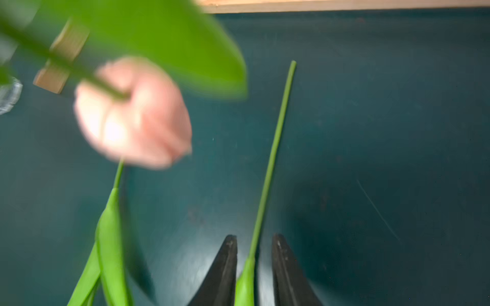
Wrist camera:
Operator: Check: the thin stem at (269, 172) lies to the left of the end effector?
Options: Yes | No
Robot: No
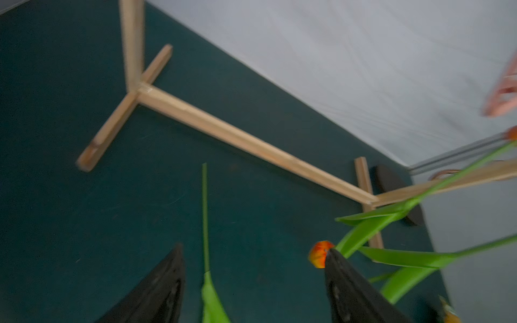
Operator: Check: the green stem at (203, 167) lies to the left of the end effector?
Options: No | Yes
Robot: Yes
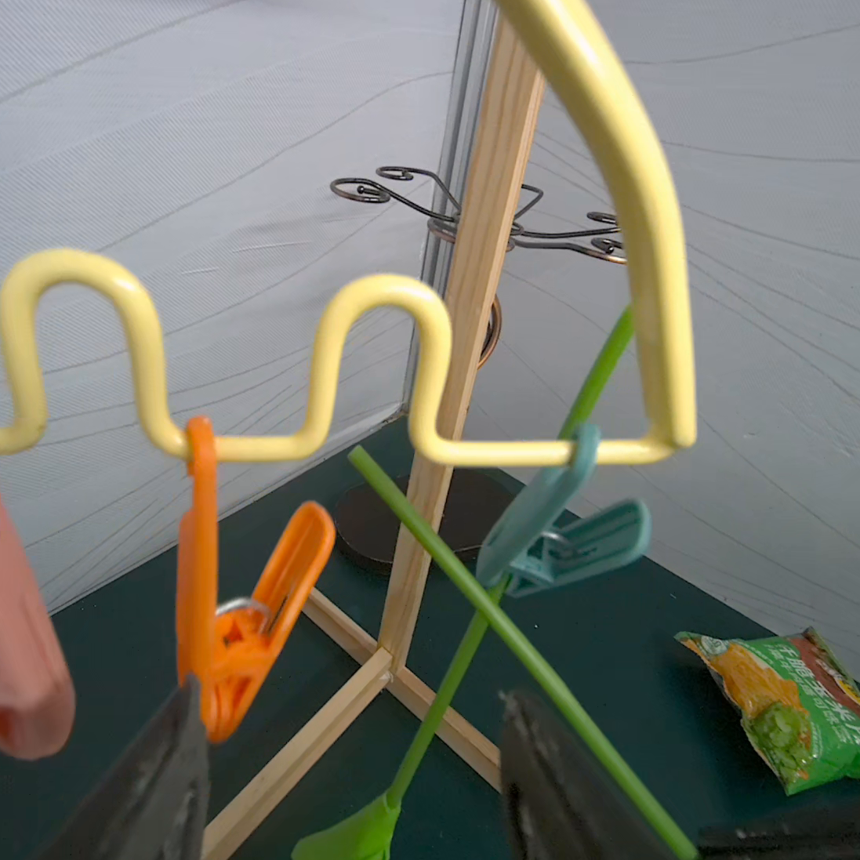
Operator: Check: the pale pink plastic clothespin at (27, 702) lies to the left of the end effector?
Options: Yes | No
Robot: Yes
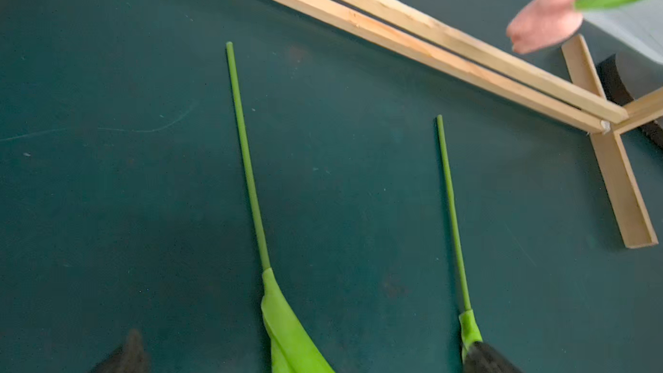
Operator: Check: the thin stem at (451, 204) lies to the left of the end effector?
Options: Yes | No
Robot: No
